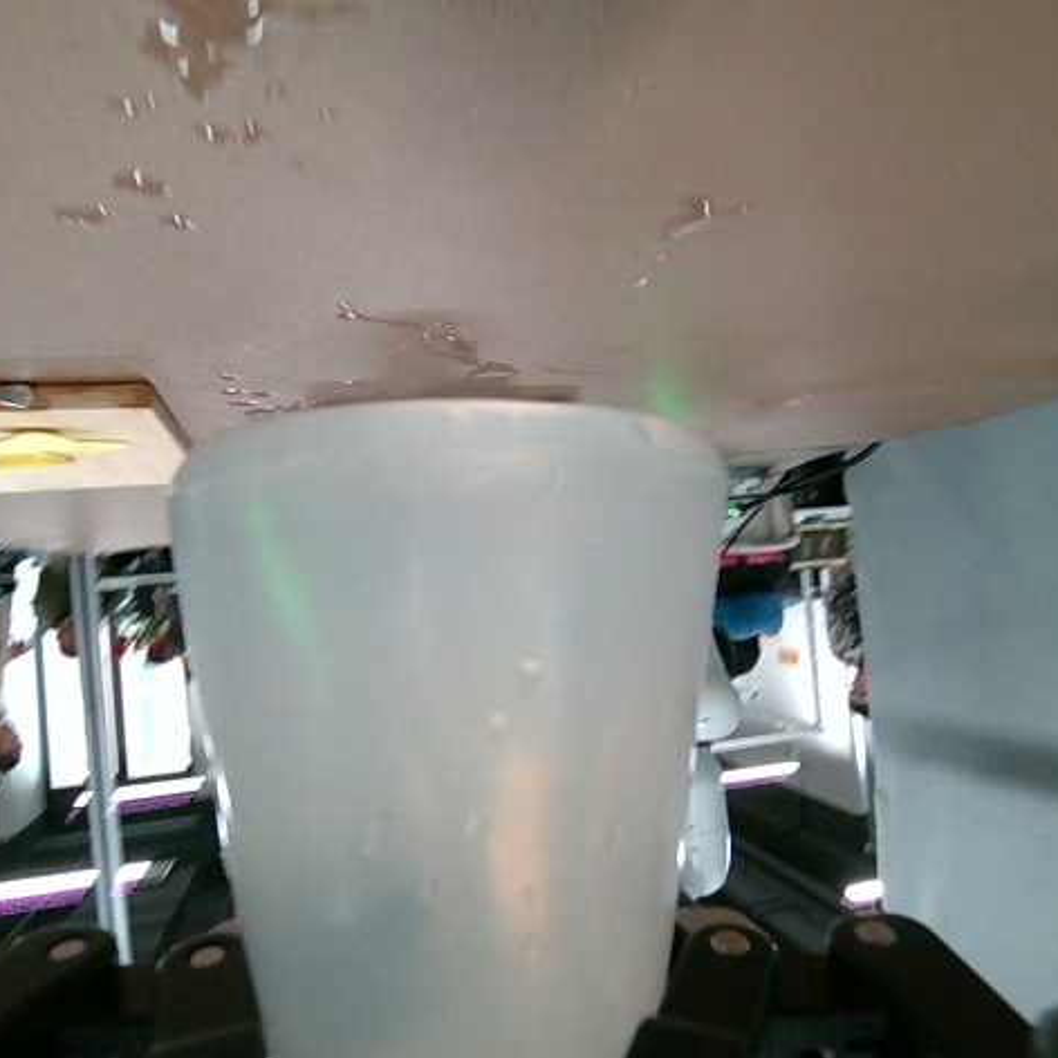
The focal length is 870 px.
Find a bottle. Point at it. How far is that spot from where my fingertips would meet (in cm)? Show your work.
Where the fingertips would meet: at (497, 857), depth ≈ 16.4 cm
Bottle: at (449, 743), depth ≈ 10.7 cm
Ahead = object depth - fingertip depth = 10.7 - 16.4 = -5.7 cm
Right of the fingertips ≈ -0.2 cm
Down from the fingertips ≈ -3.5 cm
Straight-line distance = √(ahead² + right² + down²) = √((-5.7)² + (-0.2)² + (-3.5)²) = 6.7 cm
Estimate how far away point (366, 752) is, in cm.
10.8
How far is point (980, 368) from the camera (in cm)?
72.5
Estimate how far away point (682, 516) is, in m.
0.118
